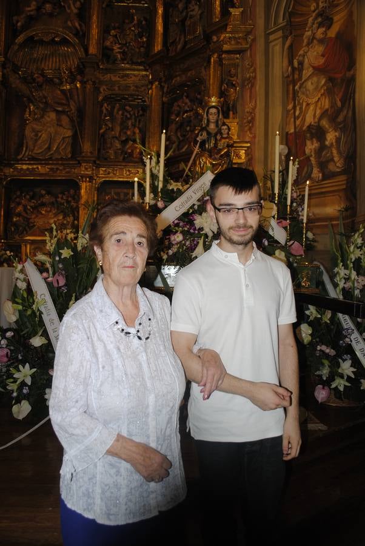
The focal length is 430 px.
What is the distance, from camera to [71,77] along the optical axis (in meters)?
10.2

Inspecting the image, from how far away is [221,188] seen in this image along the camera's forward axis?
156cm

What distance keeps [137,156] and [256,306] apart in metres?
8.94

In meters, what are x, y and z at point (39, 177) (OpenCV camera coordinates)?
(-3.29, -2.19, 9.88)

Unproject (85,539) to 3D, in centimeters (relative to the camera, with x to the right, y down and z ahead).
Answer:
(-30, 82, 133)

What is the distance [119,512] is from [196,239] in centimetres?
207

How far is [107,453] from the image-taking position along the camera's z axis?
51.2 inches

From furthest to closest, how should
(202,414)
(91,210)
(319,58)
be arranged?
(319,58), (91,210), (202,414)

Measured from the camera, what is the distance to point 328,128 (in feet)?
21.6

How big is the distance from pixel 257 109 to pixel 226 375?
7.09 m

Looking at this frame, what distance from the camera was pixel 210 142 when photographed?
14.2 feet

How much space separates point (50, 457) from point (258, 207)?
2.12 m

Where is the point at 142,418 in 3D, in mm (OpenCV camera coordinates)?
(-125, 459, 1356)

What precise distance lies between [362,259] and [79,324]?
9.62 ft

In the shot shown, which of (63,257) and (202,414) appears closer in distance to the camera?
(202,414)

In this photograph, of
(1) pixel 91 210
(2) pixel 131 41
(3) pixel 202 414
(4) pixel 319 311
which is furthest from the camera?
(2) pixel 131 41

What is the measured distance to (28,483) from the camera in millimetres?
2387

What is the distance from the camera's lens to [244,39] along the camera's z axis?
7.98 m

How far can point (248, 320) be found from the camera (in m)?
1.51

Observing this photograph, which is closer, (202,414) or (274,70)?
(202,414)

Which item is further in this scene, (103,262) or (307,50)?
(307,50)

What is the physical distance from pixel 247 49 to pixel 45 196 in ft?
17.8

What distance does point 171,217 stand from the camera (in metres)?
2.90
